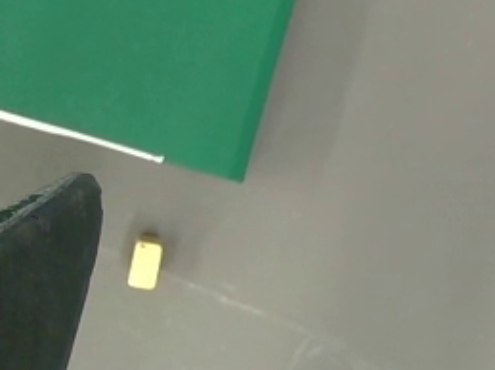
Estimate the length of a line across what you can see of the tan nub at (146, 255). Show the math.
Physical span ~ 2.8 cm
Edge pixels: (138, 289), (152, 233)
Apparent span = sqrt((152 - 138)**2 + (289 - 233)**2) = 58 px
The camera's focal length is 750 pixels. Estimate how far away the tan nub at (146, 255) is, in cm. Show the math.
Distance from the camera = focal length * physical span / apparent span = 750 * 2.8 / 58 = 36.2 cm
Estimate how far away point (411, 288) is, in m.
0.439
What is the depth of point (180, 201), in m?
0.408
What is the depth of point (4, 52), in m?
0.340
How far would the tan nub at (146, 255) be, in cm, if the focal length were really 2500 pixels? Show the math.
Distance from the camera = focal length * physical span / apparent span = 2500 * 2.8 / 58 = 120.7 cm
